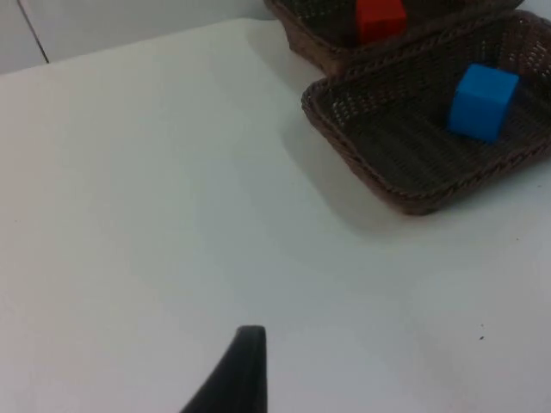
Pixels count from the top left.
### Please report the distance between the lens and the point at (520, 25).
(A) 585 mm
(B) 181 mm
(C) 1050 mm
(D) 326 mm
A

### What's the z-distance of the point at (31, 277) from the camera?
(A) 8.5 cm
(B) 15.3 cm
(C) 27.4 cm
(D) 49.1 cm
D

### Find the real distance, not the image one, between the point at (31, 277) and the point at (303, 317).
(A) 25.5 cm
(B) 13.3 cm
A

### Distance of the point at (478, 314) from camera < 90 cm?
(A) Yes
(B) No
A

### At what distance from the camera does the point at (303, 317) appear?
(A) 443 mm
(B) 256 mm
A

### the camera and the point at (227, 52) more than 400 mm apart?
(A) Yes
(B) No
A

